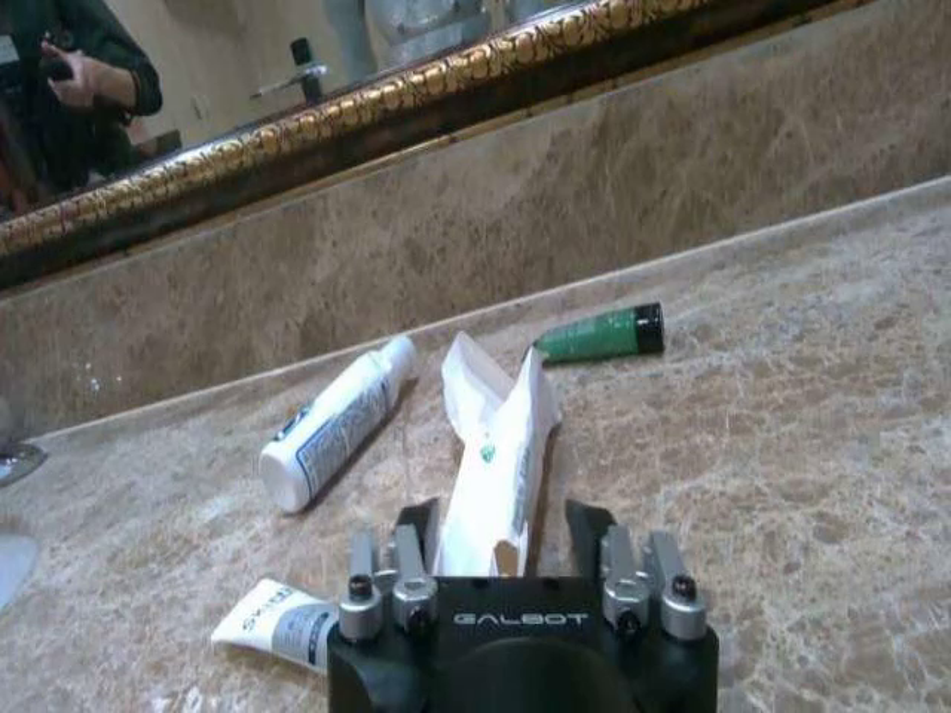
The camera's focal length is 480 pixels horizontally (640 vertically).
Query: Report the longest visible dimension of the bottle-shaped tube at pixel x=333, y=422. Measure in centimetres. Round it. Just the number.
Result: 14
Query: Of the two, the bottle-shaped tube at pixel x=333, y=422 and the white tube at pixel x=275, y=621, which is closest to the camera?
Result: white tube
